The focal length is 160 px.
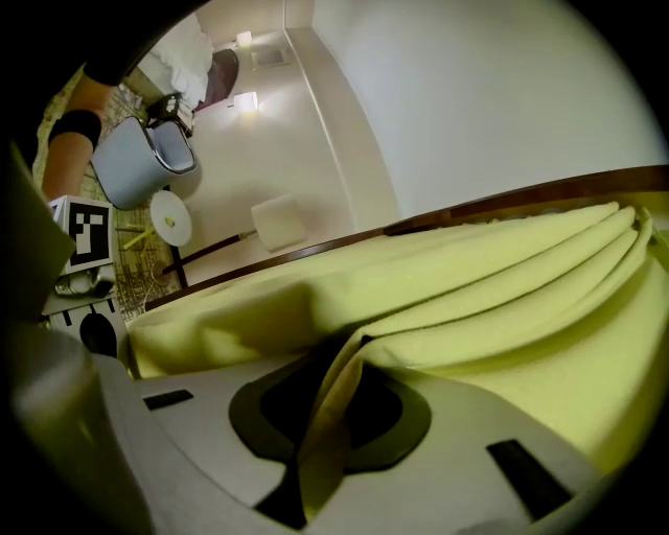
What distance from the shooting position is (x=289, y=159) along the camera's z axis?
61.83 inches

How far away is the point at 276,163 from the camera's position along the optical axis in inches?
60.78

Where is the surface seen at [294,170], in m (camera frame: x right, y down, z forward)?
(-0.484, -1.110, 1.604)

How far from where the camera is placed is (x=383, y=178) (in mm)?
1866

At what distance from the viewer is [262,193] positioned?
1551 mm

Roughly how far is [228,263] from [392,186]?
2.17 meters

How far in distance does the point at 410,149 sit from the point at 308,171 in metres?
1.12

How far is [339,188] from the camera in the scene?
1753mm

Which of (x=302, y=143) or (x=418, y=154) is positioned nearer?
(x=418, y=154)

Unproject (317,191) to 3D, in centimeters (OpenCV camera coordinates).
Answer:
(-22.2, -87.4, 169.8)

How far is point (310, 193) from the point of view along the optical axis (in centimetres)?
168.5

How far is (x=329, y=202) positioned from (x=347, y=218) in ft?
0.94

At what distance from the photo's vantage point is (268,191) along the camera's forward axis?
61.57 inches

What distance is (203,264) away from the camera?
142.3 cm

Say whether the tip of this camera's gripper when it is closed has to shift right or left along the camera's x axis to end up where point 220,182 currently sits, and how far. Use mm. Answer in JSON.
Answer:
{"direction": "left", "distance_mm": 1313}

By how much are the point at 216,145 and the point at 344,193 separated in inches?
67.18

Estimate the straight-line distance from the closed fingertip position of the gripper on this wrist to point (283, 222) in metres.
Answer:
1.37

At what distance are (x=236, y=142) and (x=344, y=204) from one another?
1.53 m

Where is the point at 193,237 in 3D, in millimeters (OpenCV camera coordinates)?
(-1610, -337, 1399)

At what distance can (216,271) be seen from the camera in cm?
146.7

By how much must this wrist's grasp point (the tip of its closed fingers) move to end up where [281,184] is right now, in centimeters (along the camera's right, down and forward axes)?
(-60.8, -98.7, 148.5)

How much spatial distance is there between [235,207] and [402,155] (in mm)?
1889

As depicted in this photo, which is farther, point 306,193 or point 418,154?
point 306,193
